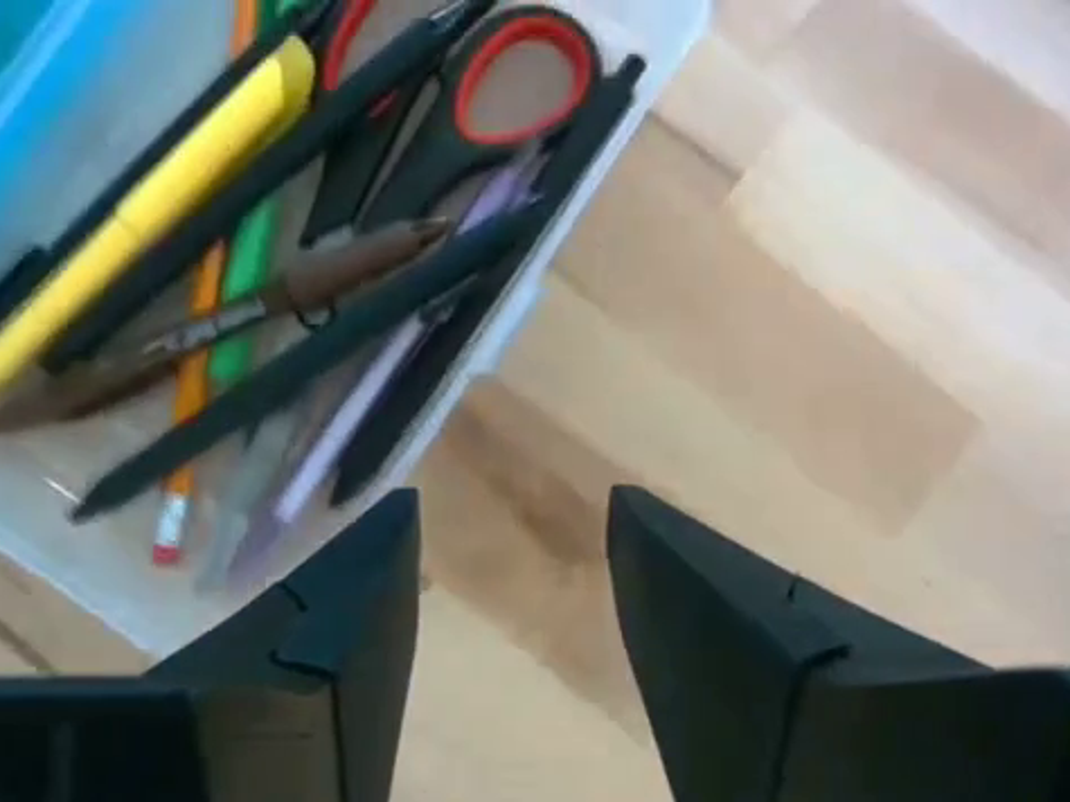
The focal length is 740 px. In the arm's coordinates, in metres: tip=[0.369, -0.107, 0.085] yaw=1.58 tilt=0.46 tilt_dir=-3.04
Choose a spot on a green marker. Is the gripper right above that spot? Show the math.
Green marker: at (255, 253)
Where the gripper would land: (515, 504)
Gap right in the image ≈ -0.068 m
Gap up in the image ≈ 0.067 m
Image right, in the arm's axes = (cos(yaw), sin(yaw)) = (cos(1.58), sin(1.58)) = (-0.009, 1.000)
Image up, in the arm's axes = (-sin(yaw), cos(yaw)) = (-1.000, -0.009)
Move = gap right * image right + gap up * image up = -0.068 * (-0.009, 1.000) + 0.067 * (-1.000, -0.009) = (-0.066, -0.069) m
Goal = tip + move = (0.369, -0.107) + (-0.066, -0.069) = (0.303, -0.176) m
Distance to move = sqrt((-0.066)^2 + (-0.069)^2) = 0.095 m
Lined up (within 0.02 m)? 0.095 >= 0.02, so no
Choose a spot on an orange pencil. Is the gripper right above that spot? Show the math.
Orange pencil: at (190, 363)
Where the gripper would land: (515, 504)
Gap right in the image ≈ -0.086 m
Gap up in the image ≈ 0.038 m
Image right, in the arm's axes = (cos(yaw), sin(yaw)) = (cos(1.58), sin(1.58)) = (-0.009, 1.000)
Image up, in the arm's axes = (-sin(yaw), cos(yaw)) = (-1.000, -0.009)
Move = gap right * image right + gap up * image up = -0.086 * (-0.009, 1.000) + 0.038 * (-1.000, -0.009) = (-0.037, -0.086) m
Goal = tip + move = (0.369, -0.107) + (-0.037, -0.086) = (0.332, -0.193) m
Distance to move = sqrt((-0.037)^2 + (-0.086)^2) = 0.094 m
Lined up (within 0.02 m)? 0.094 >= 0.02, so no
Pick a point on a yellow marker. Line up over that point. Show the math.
Yellow marker: at (129, 215)
Where the gripper would land: (515, 504)
Gap right in the image ≈ -0.097 m
Gap up in the image ≈ 0.073 m
Image right, in the arm's axes = (cos(yaw), sin(yaw)) = (cos(1.58), sin(1.58)) = (-0.009, 1.000)
Image up, in the arm's axes = (-sin(yaw), cos(yaw)) = (-1.000, -0.009)
Move = gap right * image right + gap up * image up = -0.097 * (-0.009, 1.000) + 0.073 * (-1.000, -0.009) = (-0.072, -0.098) m
Goal = tip + move = (0.369, -0.107) + (-0.072, -0.098) = (0.297, -0.205) m
Distance to move = sqrt((-0.072)^2 + (-0.098)^2) = 0.122 m
Lined up already (within 0.02 m)? 0.122 >= 0.02, so no
